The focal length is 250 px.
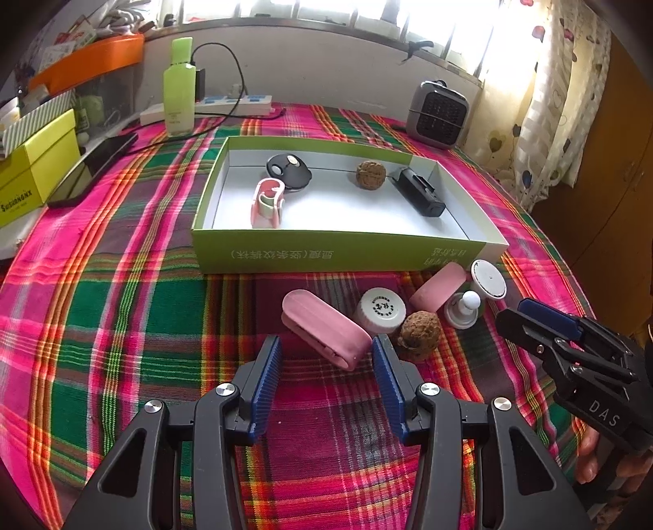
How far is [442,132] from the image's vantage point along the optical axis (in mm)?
397

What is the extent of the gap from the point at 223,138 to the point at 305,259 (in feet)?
0.818

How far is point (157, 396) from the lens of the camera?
95mm

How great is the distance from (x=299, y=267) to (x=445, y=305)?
0.330 feet

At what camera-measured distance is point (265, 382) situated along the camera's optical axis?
0.285ft

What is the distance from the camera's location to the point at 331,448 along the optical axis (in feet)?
0.325

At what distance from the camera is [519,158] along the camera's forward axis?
45.6cm

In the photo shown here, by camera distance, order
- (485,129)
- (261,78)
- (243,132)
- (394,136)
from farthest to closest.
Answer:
1. (485,129)
2. (261,78)
3. (394,136)
4. (243,132)

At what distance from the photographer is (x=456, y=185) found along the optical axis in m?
0.235

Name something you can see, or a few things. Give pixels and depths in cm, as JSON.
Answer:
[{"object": "plaid bench", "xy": [123, 310], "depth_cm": 11.7}, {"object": "box", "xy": [343, 253], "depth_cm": 14.9}]

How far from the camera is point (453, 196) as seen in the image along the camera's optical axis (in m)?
0.242

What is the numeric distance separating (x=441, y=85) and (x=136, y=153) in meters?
0.527

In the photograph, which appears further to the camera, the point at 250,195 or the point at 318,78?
the point at 318,78

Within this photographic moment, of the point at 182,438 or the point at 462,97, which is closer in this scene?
the point at 182,438

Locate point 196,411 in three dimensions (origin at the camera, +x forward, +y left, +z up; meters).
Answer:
(0.064, 0.042, -0.043)

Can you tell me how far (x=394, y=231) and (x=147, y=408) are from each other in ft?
0.676

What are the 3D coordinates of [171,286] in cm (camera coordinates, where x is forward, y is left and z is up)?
(13.5, 9.7, -0.6)

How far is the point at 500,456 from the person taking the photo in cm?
4.2
